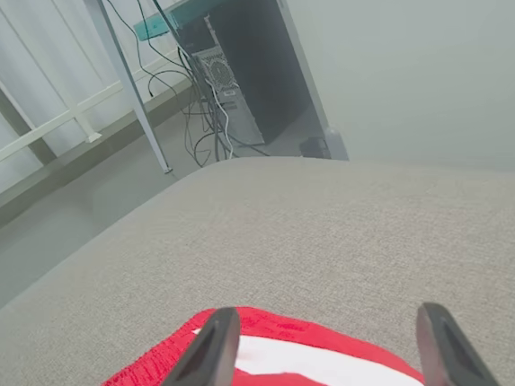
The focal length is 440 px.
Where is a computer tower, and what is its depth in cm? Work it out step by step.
Position in the image: (236, 40)
Endpoints: (219, 3), (283, 129)
Size in pixels = sqrt((283 - 219)^2 + (129 - 3)^2) = 141 px
Physical size: about 34.9 cm
Depth = focal length * physical size / size in pixels = 440 * 34.9 / 141 = 108.9 cm
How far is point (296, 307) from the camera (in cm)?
32.1
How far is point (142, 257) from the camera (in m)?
0.48
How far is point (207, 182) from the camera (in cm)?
60.9
